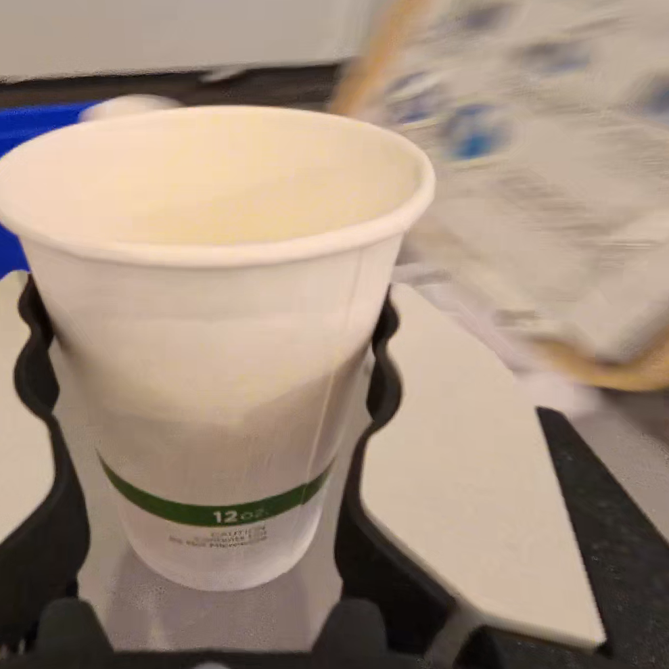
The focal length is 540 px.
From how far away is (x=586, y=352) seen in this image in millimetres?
368

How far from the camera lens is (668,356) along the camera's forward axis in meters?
0.343

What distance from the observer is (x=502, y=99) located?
1.333 ft

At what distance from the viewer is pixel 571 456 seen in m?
0.089

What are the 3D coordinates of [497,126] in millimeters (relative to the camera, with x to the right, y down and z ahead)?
(104, -145, 407)

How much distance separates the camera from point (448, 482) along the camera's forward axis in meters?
0.080

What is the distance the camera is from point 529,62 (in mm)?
395

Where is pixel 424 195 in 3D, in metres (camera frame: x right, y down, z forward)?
(0.013, -0.024, 0.096)

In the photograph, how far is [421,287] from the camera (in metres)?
0.611

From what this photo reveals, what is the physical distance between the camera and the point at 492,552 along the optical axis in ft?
0.238

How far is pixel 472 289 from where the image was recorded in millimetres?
396
